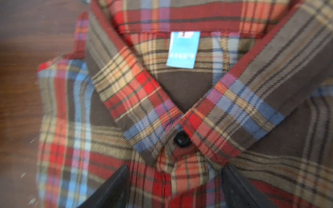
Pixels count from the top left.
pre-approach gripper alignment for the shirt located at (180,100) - Right: 1 cm and up: 5 cm.
